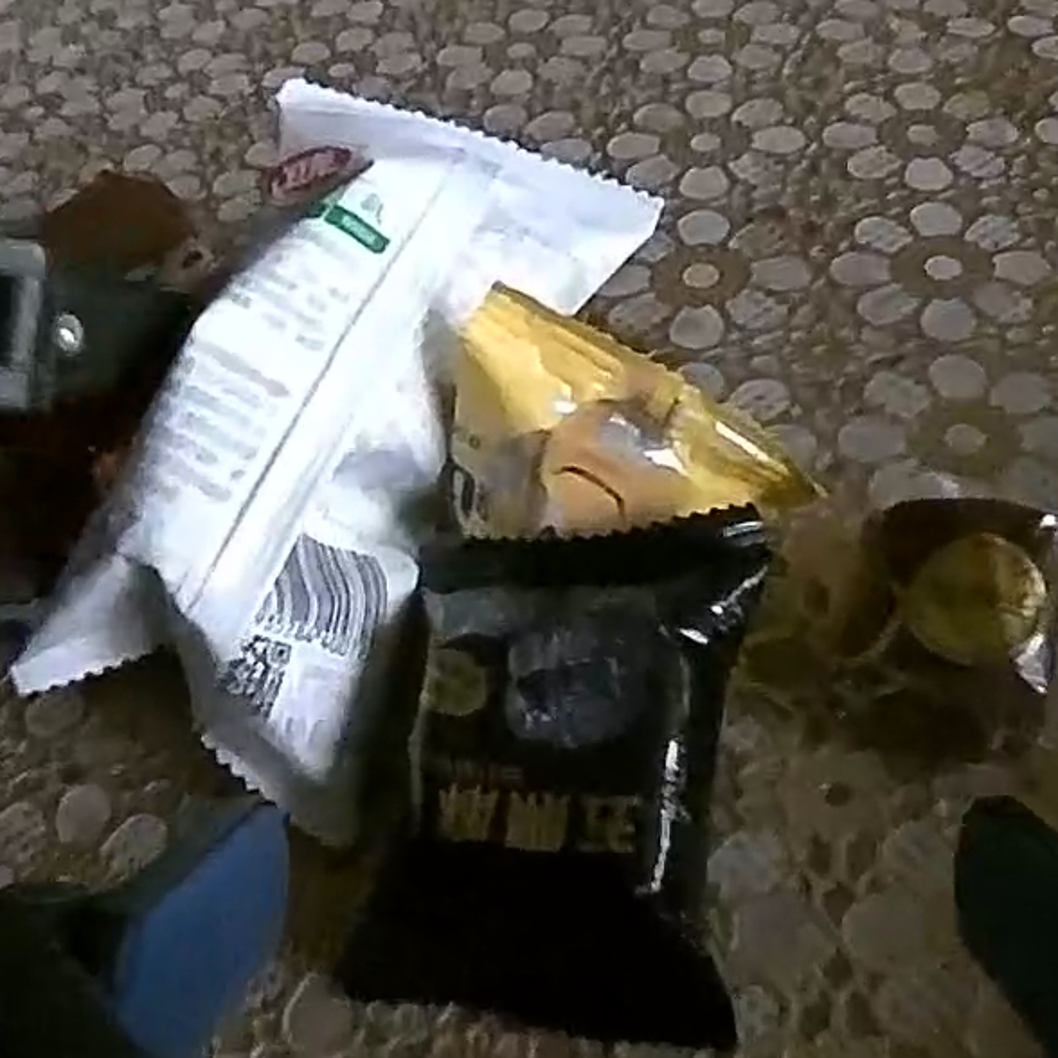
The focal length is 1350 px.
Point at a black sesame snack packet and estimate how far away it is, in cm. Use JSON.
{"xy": [540, 893], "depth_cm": 16.5}
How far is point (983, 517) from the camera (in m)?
0.19
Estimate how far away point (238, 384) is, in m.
0.18
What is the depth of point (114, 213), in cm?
24.6
